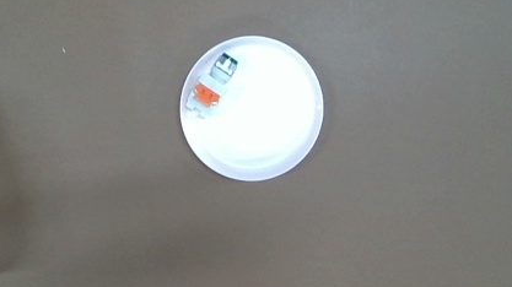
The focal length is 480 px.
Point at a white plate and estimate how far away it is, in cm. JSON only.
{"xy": [263, 130], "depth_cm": 63.2}
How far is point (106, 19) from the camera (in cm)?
61.6
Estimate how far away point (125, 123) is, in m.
0.639
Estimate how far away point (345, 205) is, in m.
0.648
